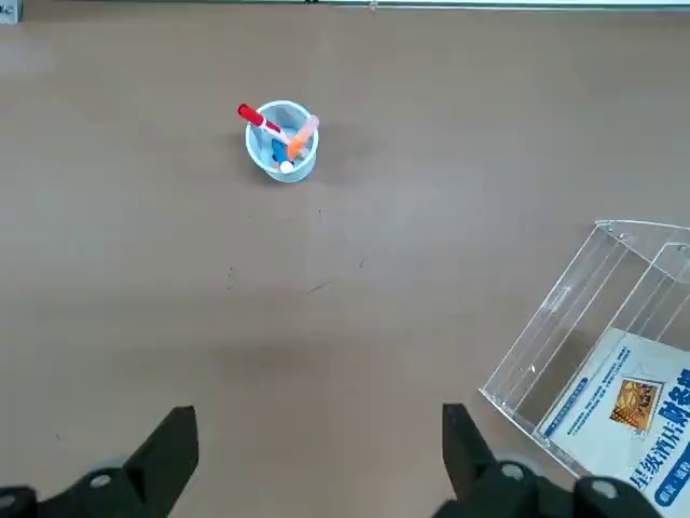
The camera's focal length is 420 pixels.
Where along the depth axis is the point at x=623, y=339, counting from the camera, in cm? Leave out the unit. 52.4
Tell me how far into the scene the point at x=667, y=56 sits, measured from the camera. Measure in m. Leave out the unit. 0.626
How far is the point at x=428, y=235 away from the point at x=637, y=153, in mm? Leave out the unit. 344
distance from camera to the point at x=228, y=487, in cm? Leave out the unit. 63.1
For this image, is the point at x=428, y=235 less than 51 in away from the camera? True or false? true
